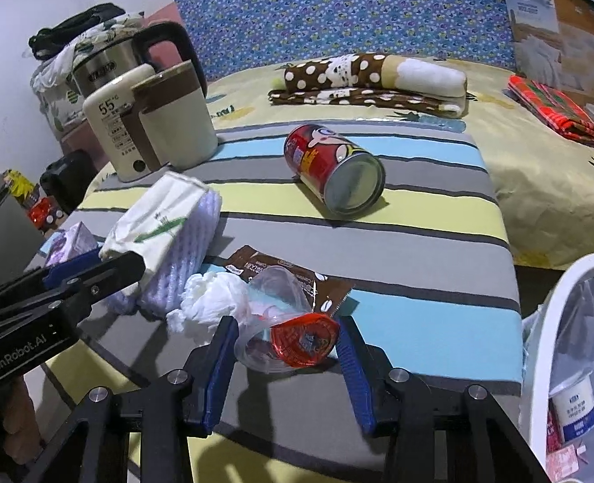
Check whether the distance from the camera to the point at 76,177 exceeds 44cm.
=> Yes
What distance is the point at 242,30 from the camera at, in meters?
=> Roughly 1.066m.
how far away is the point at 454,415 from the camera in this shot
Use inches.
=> Depth: 2.3in.
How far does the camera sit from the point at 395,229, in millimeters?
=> Roughly 184mm from the viewpoint.
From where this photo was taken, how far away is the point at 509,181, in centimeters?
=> Its depth is about 33.9cm.
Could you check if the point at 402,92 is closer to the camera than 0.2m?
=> No
